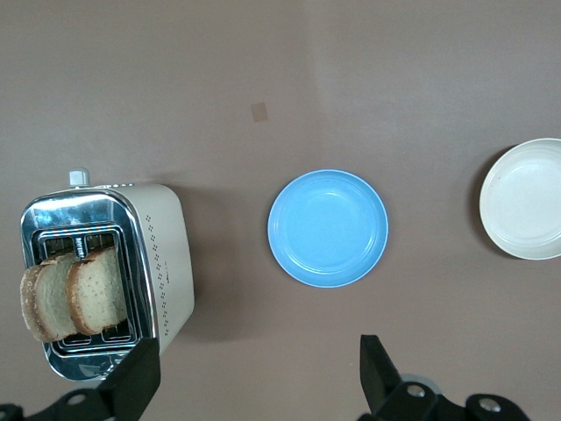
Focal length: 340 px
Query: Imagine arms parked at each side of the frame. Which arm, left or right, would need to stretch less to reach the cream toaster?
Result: left
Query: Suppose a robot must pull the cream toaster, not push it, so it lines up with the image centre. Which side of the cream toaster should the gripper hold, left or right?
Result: right
